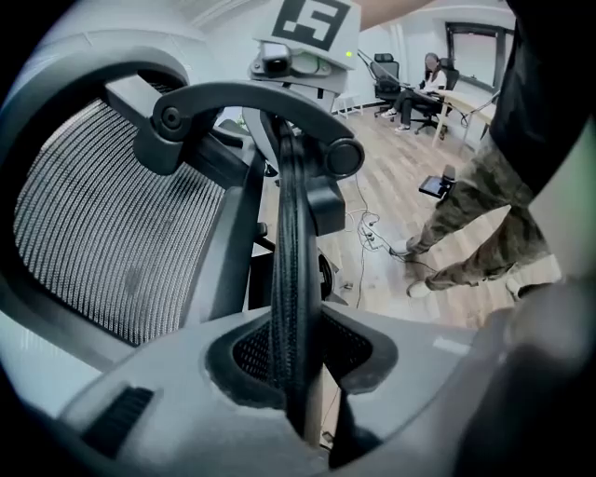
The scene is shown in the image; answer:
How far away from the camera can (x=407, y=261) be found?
2.767 feet

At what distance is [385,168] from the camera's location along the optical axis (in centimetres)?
127.8

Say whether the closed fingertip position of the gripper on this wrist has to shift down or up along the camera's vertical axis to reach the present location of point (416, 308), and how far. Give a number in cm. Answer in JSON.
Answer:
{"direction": "down", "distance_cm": 41.6}

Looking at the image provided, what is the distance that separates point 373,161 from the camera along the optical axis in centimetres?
137.3

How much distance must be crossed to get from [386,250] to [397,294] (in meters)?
0.323

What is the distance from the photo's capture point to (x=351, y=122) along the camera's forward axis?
199.0 centimetres

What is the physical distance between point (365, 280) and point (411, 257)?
38.0 centimetres

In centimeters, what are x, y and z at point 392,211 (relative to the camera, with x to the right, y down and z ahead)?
(78.8, -20.9, 104.4)

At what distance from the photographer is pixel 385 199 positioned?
1.114 metres

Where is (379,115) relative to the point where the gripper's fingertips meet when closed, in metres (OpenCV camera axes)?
(1.463, -2.235, 1.770)

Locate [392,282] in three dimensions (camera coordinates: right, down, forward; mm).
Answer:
(636, 317, 824)

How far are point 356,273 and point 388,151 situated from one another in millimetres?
1531

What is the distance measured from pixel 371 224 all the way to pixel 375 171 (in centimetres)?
66.4

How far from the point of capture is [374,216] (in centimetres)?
107.7

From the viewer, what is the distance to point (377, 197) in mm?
1150

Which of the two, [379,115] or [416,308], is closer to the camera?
[416,308]

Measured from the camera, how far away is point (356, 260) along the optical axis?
3.205 ft

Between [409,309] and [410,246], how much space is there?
416 mm

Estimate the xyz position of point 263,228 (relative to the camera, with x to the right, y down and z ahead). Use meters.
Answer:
(-0.069, -0.014, 0.270)

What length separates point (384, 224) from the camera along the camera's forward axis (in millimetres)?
1018

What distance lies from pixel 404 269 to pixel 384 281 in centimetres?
17.4
